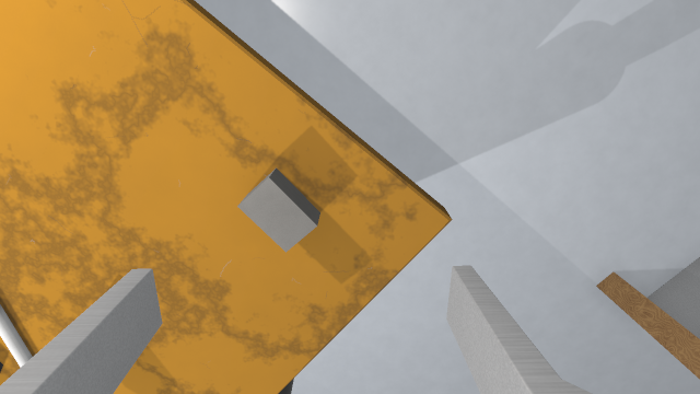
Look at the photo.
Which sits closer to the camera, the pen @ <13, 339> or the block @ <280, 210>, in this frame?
block
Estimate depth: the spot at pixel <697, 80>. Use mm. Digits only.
1032
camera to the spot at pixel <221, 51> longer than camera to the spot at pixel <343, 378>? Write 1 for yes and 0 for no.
0
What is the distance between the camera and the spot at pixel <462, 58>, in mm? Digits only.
1019
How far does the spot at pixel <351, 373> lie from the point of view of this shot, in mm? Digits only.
1398
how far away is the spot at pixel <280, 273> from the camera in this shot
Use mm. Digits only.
297
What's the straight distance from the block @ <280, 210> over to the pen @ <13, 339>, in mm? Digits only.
272
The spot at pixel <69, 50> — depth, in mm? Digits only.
242
